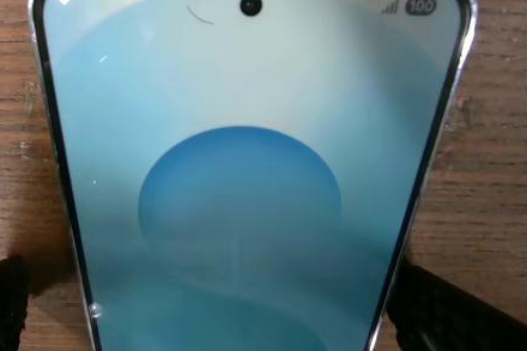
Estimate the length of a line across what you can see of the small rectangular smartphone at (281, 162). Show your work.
Physical size ≈ 7.3 cm
Opposite edges: (57, 160), (429, 164)
Apparent size = √((429 − 57)² + (164 − 160)²) = 372 px
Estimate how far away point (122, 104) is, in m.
0.070
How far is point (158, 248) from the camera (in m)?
0.084
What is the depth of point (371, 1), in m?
0.062
